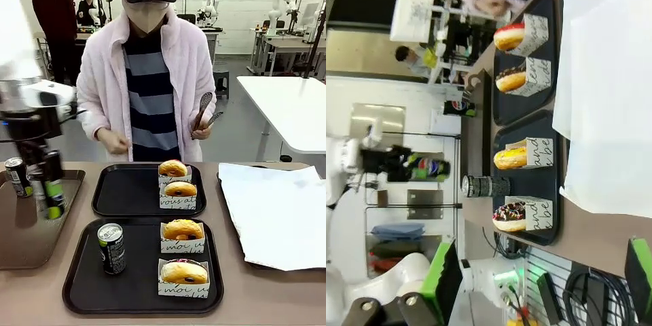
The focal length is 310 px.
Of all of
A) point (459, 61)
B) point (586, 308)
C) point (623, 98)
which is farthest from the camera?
point (459, 61)

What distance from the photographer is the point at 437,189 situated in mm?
3665

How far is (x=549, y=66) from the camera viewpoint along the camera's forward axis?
1.870 ft

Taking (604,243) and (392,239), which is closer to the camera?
(604,243)

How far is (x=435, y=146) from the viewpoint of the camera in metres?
3.79

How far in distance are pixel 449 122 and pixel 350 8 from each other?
2.08 m

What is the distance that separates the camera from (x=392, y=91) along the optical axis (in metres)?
3.65

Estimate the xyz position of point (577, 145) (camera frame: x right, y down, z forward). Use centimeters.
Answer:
(12.9, -2.7, 44.6)

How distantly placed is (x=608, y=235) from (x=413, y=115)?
3528 millimetres

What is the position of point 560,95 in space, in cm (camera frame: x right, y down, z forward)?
(11.2, -10.7, 47.7)

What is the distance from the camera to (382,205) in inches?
139.97

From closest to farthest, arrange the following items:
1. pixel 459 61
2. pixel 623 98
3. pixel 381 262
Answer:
1. pixel 623 98
2. pixel 459 61
3. pixel 381 262

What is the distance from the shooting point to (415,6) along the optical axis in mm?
2364

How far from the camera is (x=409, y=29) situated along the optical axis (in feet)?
7.74

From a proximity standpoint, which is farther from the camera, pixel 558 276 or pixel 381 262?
pixel 381 262

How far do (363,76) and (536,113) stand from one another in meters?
3.54

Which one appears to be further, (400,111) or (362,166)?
(400,111)

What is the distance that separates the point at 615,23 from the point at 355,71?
3.82 m

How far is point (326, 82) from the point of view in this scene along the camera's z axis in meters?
3.48

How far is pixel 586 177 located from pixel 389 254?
3507 mm

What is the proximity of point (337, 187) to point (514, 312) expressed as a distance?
2.165 feet

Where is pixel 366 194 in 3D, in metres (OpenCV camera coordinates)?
(-1.460, 0.371, 3.518)

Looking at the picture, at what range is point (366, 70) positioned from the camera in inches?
141.81
